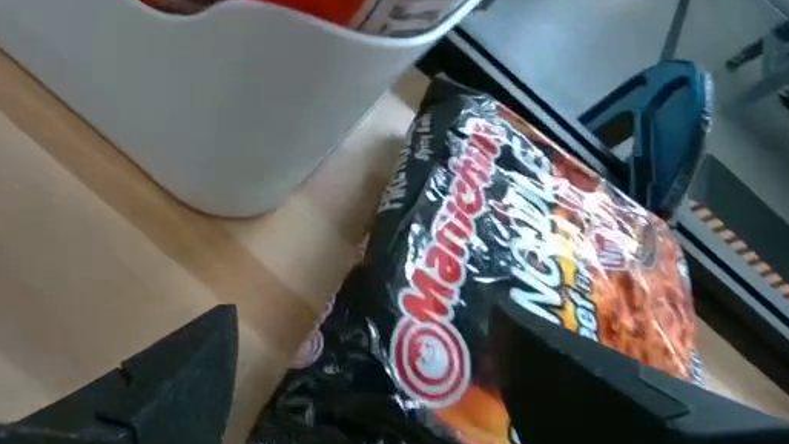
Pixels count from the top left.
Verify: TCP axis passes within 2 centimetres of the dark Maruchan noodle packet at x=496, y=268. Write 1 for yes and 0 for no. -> 0
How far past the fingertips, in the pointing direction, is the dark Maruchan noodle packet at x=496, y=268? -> 0.034 metres or so.
